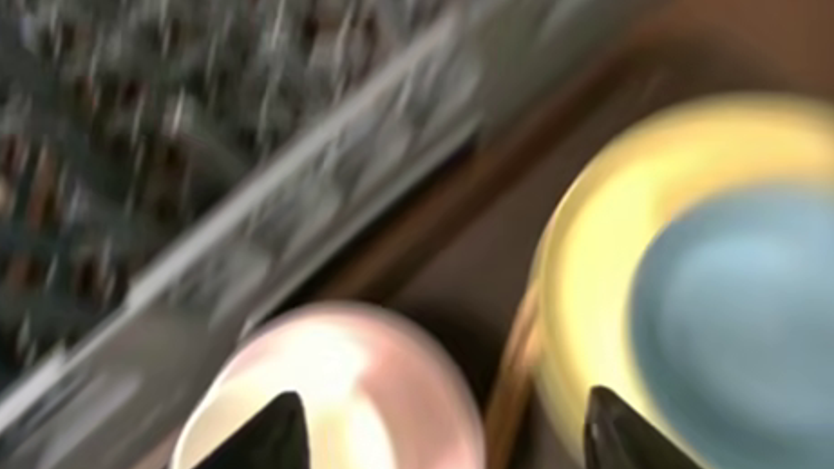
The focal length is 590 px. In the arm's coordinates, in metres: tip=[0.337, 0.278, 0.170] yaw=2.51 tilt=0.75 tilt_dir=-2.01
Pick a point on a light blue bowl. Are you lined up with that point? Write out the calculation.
Light blue bowl: at (811, 357)
Spot straight below the gripper: (506, 422)
Gap right in the picture ≈ 0.130 m
Gap up in the picture ≈ 0.026 m
Picture right, in the arm's axes = (cos(yaw), sin(yaw)) = (cos(2.51), sin(2.51)) = (-0.807, 0.590)
Picture up, in the arm's axes = (-sin(yaw), cos(yaw)) = (-0.590, -0.807)
Move = gap right · picture right + gap up · picture up = 0.130 · (-0.807, 0.590) + 0.026 · (-0.590, -0.807) = (-0.120, 0.056) m
Target = tip + move = (0.337, 0.278) + (-0.120, 0.056) = (0.217, 0.334) m
Distance to move = √((-0.120)² + 0.056²) = 0.132 m
Lined up (within 0.02 m)? 0.132 ≥ 0.02, so no
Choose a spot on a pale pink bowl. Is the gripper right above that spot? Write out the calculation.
Pale pink bowl: at (344, 354)
Spot straight below the gripper: (506, 422)
Gap right in the picture ≈ -0.065 m
Gap up in the picture ≈ 0.028 m
Picture right, in the arm's axes = (cos(yaw), sin(yaw)) = (cos(2.51), sin(2.51)) = (-0.807, 0.590)
Picture up, in the arm's axes = (-sin(yaw), cos(yaw)) = (-0.590, -0.807)
Move = gap right · picture right + gap up · picture up = -0.065 · (-0.807, 0.590) + 0.028 · (-0.590, -0.807) = (0.036, -0.061) m
Target = tip + move = (0.337, 0.278) + (0.036, -0.061) = (0.373, 0.217) m
Distance to move = √(0.036² + (-0.061)²) = 0.071 m
Lined up (within 0.02 m)? 0.071 ≥ 0.02, so no
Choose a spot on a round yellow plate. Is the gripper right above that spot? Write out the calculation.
Round yellow plate: at (722, 143)
Spot straight below the gripper: (506, 422)
Gap right in the picture ≈ 0.106 m
Gap up in the picture ≈ 0.123 m
Picture right, in the arm's axes = (cos(yaw), sin(yaw)) = (cos(2.51), sin(2.51)) = (-0.807, 0.590)
Picture up, in the arm's axes = (-sin(yaw), cos(yaw)) = (-0.590, -0.807)
Move = gap right · picture right + gap up · picture up = 0.106 · (-0.807, 0.590) + 0.123 · (-0.590, -0.807) = (-0.158, -0.037) m
Target = tip + move = (0.337, 0.278) + (-0.158, -0.037) = (0.179, 0.241) m
Distance to move = √((-0.158)² + (-0.037)²) = 0.162 m
Lined up (within 0.02 m)? 0.162 ≥ 0.02, so no
